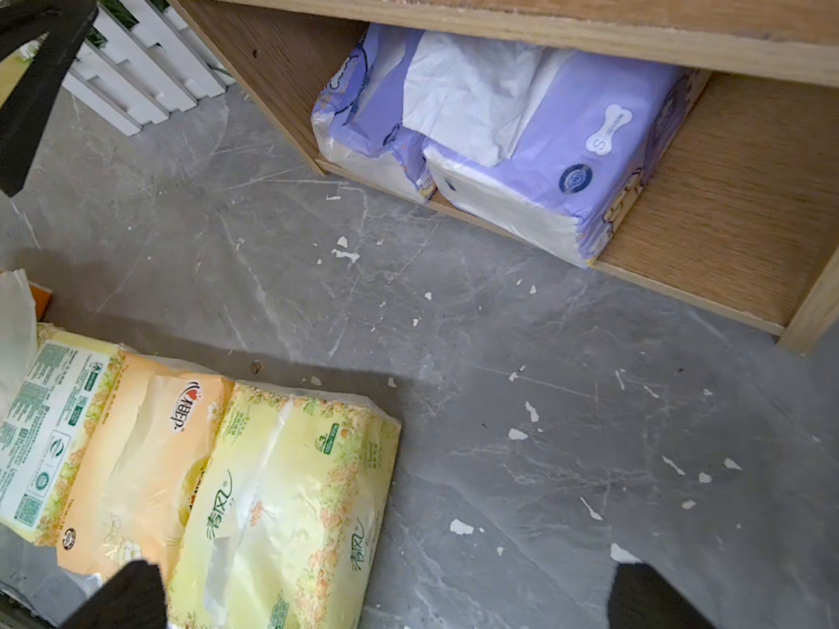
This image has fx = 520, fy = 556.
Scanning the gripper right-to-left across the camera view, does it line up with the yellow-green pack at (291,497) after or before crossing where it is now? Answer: after
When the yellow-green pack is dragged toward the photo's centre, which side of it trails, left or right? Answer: left
